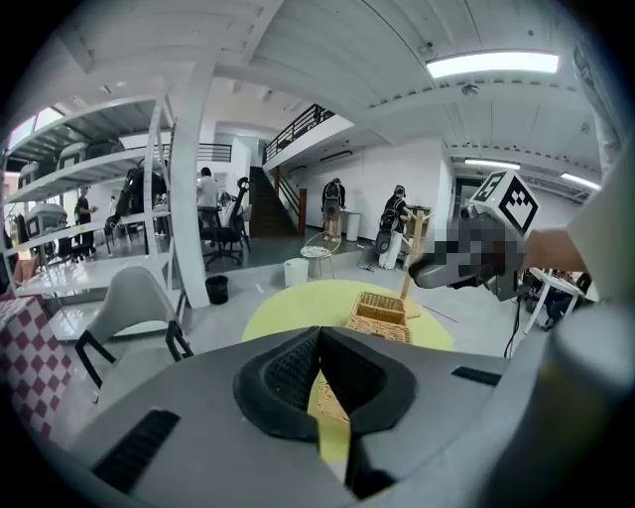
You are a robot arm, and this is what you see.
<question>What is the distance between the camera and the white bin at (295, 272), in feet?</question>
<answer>5.6</answer>
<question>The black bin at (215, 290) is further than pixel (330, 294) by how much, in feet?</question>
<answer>2.6</answer>
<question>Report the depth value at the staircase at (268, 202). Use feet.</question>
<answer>15.0</answer>
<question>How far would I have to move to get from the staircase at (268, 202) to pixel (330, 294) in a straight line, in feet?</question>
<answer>15.3</answer>
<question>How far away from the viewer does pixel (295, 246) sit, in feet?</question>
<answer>9.4</answer>
